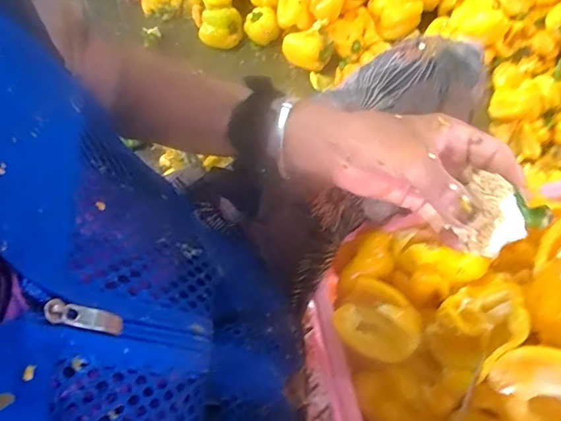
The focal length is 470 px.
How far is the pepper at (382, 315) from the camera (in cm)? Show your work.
Edge pixels: (344, 298), (417, 347)
True size ≈ 8.8 cm
Size in pixels = sqrt((417 - 344)^2 + (347 - 298)^2) = 88 px
Depth = focal length * true size / size in pixels = 470 * 8.8 / 88 = 47.0 cm
